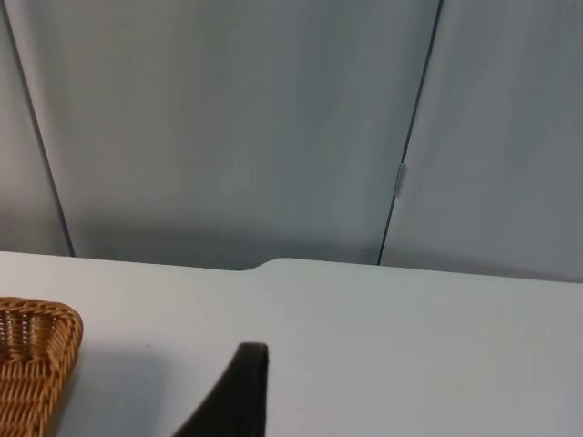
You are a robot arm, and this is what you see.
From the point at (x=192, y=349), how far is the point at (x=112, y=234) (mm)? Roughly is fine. 230
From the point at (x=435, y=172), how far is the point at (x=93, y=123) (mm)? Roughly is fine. 379
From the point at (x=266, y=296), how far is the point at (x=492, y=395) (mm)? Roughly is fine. 254
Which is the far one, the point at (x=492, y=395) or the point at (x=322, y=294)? point at (x=322, y=294)
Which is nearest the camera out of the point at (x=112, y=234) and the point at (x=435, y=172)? point at (x=435, y=172)
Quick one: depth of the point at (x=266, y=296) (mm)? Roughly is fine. 626
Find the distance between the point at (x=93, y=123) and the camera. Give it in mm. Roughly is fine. 609
